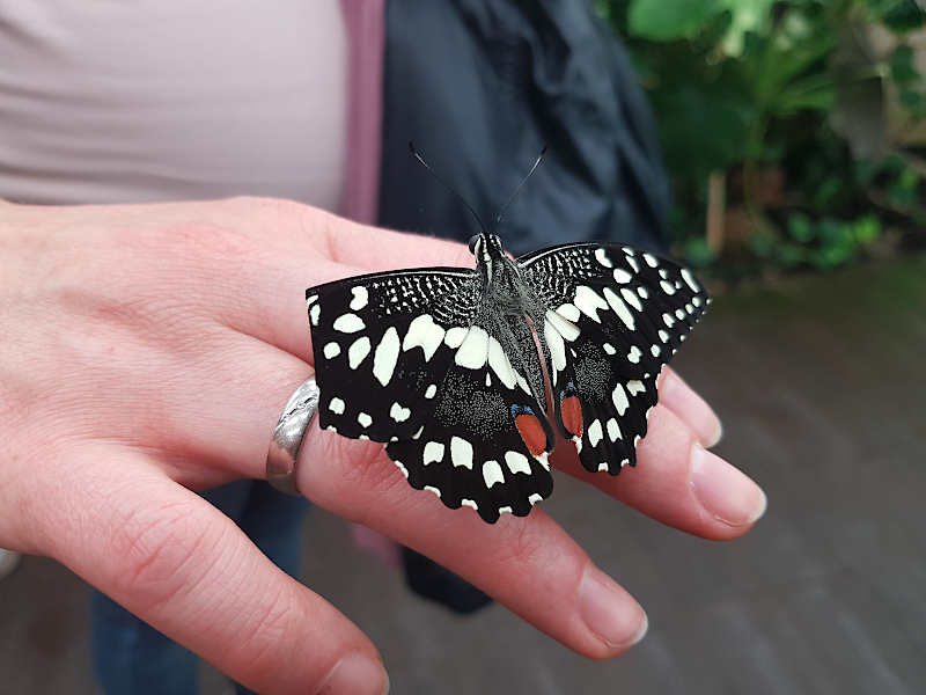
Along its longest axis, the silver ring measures 2.2 cm.
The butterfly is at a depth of 15.2 cm.
